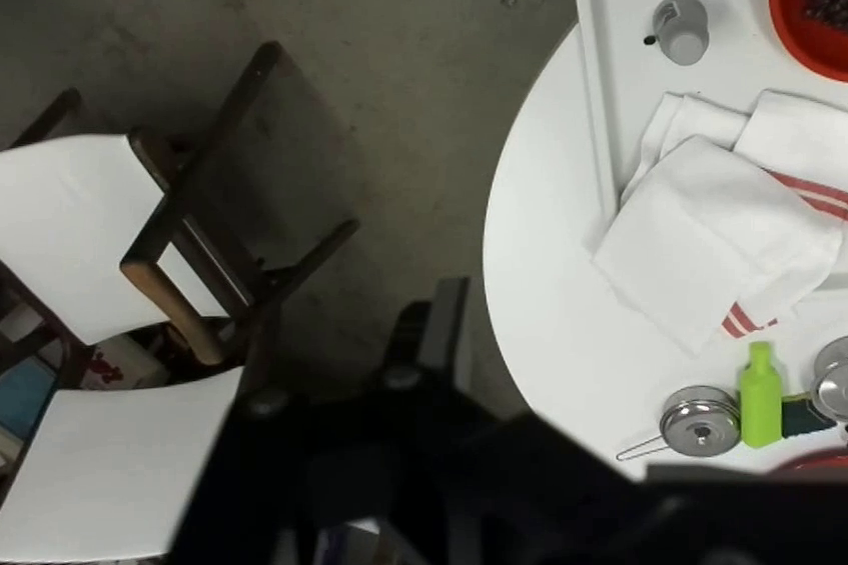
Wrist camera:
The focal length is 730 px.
- the white cloth near column 749, row 190 measured width: 8.0 inches.
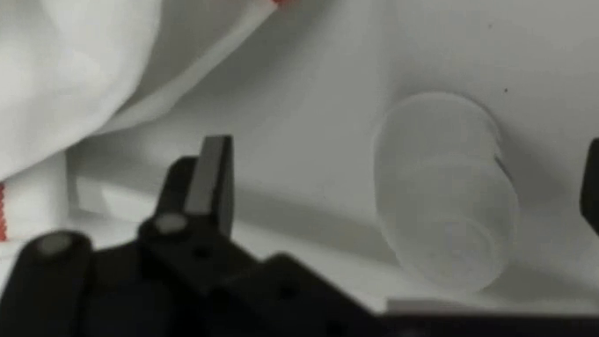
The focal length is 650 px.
- the small white bottle near column 441, row 181 measured width: 1.5 inches.
